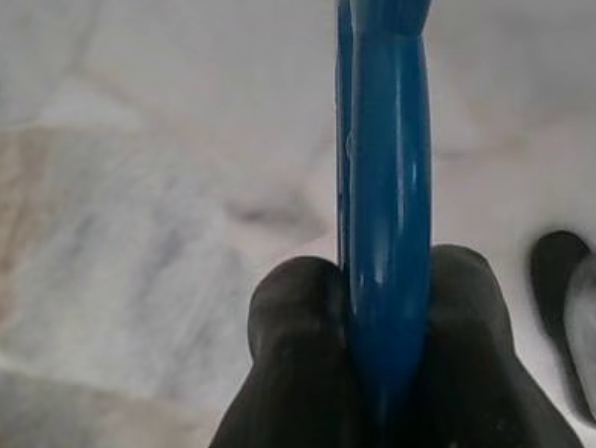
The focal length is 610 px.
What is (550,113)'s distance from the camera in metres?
0.590

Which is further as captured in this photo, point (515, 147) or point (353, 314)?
point (515, 147)

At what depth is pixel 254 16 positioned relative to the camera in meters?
0.665

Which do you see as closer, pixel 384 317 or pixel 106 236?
pixel 384 317

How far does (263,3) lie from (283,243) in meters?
0.255

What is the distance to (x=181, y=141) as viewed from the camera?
69.9 centimetres

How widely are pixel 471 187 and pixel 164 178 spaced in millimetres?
341

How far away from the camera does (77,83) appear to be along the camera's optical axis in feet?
2.428

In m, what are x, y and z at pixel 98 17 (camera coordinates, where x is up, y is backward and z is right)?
(0.236, -0.726, -0.229)

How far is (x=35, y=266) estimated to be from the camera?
77.4cm

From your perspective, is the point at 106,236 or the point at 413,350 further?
the point at 106,236

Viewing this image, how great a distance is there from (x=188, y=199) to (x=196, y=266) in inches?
3.04

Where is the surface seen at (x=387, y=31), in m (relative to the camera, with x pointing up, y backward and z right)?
(0.020, -0.067, 0.010)

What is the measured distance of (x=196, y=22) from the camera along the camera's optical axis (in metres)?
0.685

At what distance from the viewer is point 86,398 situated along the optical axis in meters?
0.766

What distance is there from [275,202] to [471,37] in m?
0.261

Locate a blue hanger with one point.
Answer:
[388,126]

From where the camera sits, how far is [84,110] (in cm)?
73.7
